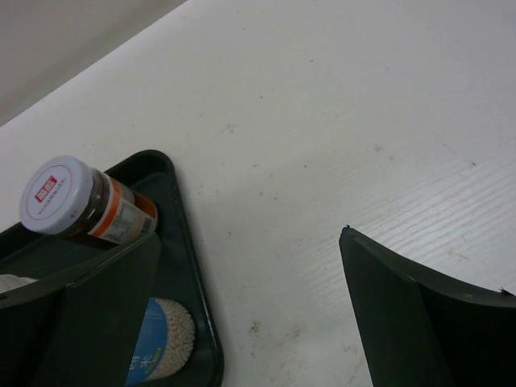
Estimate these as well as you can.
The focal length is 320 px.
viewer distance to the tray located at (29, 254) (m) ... 0.356
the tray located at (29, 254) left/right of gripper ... left
